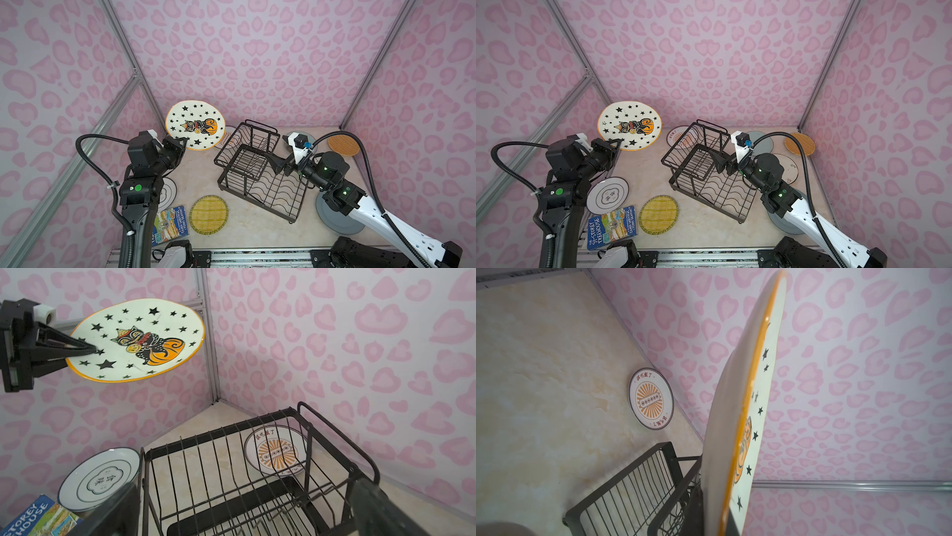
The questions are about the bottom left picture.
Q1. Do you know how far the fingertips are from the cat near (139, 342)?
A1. 34.7 cm

